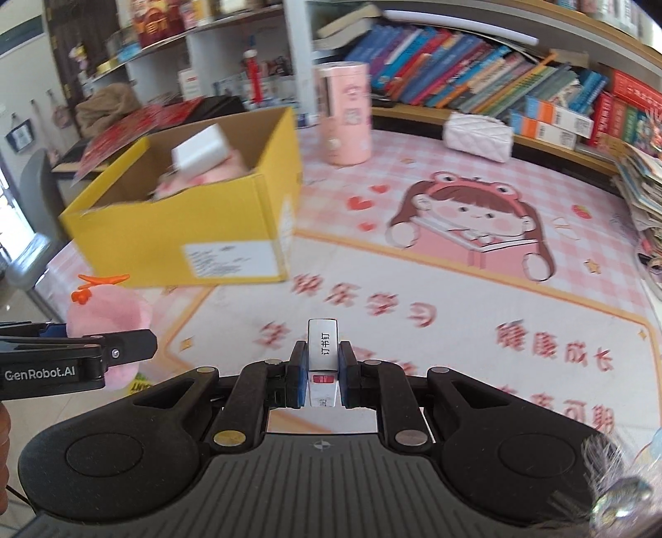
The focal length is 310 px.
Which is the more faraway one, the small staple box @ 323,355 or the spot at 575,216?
The spot at 575,216
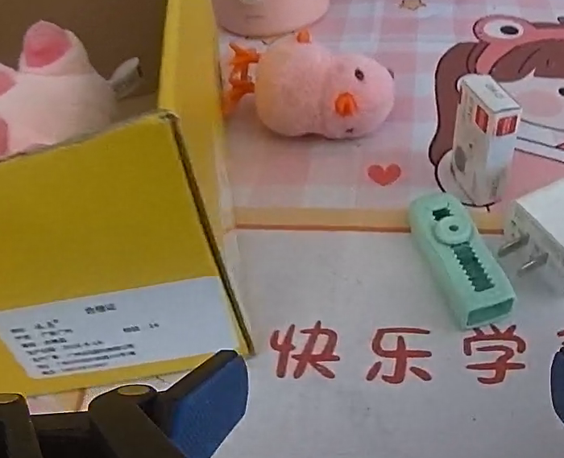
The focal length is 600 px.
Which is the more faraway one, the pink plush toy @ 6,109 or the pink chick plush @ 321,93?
The pink chick plush
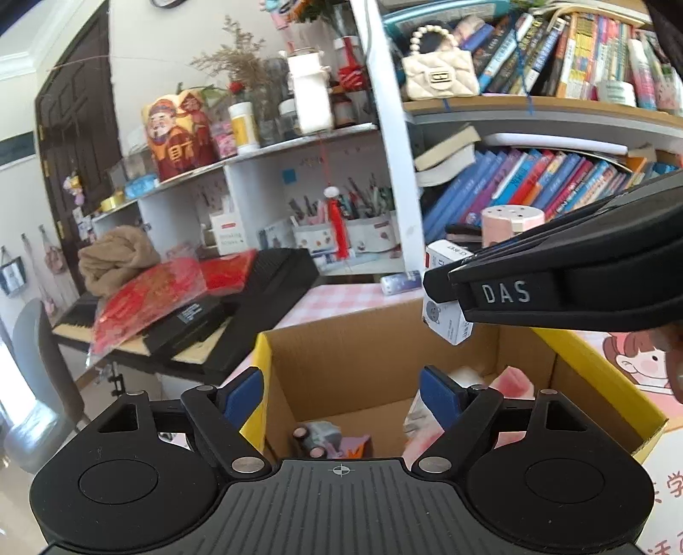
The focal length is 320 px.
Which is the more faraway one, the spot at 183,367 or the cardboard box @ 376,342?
The spot at 183,367
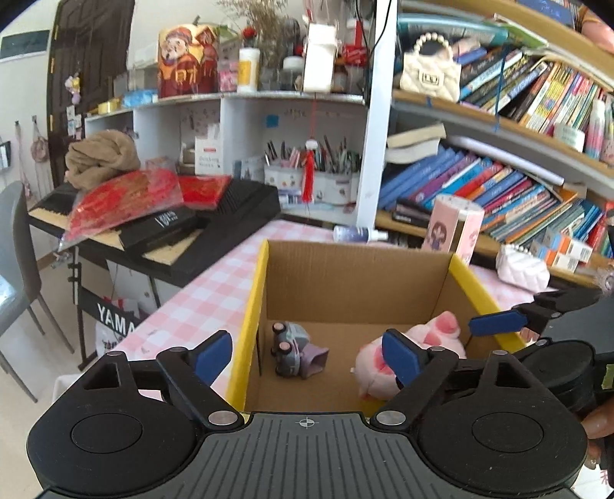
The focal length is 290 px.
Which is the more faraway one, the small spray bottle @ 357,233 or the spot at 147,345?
The small spray bottle @ 357,233
